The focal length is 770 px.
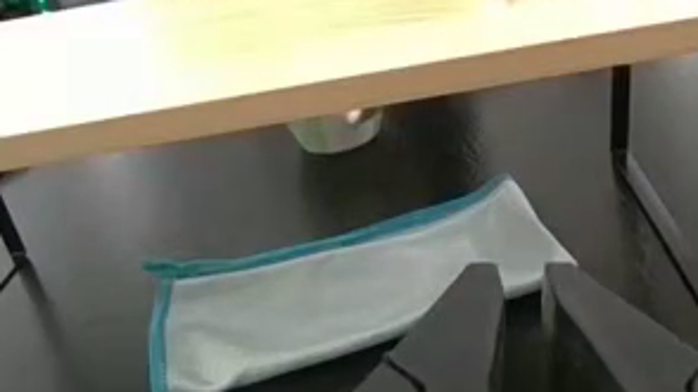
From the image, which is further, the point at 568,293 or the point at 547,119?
the point at 547,119

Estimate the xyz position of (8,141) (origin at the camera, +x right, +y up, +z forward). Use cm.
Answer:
(-10.9, 1.8, 26.4)

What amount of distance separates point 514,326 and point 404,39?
0.485 ft

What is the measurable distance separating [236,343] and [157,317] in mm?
43

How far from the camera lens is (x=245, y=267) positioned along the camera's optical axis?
0.424 m

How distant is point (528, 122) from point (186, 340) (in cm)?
27.8

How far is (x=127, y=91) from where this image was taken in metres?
0.278

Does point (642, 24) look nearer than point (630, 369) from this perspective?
No

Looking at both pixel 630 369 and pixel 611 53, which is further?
pixel 611 53

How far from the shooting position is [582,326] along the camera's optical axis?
0.266 feet

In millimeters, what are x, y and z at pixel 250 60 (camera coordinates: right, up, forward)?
(-34, 49, 280)

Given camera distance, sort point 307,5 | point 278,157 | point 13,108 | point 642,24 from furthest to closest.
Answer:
point 278,157 → point 307,5 → point 13,108 → point 642,24

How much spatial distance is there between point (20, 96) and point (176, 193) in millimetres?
262

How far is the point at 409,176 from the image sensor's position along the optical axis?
19.56 inches

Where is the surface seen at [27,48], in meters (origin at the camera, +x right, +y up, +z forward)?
(-0.140, 0.066, 0.358)

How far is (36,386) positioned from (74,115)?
18.1 centimetres

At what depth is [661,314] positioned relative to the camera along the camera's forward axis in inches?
12.74

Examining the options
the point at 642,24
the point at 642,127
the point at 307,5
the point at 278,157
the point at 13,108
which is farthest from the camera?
the point at 278,157

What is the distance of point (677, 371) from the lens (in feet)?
0.226

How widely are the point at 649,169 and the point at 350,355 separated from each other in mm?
209

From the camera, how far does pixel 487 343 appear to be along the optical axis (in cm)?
7.8

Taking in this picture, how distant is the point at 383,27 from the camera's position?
0.283 m

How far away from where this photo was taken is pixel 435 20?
27.7 centimetres
